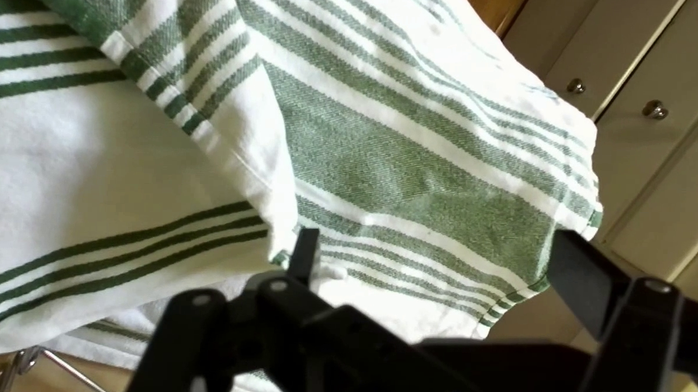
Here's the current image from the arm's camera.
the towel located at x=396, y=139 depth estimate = 0.28 m
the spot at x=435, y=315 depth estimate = 0.36 m
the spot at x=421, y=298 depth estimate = 0.34 m
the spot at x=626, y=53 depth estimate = 0.80 m
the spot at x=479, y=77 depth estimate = 0.29 m
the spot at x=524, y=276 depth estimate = 0.33 m
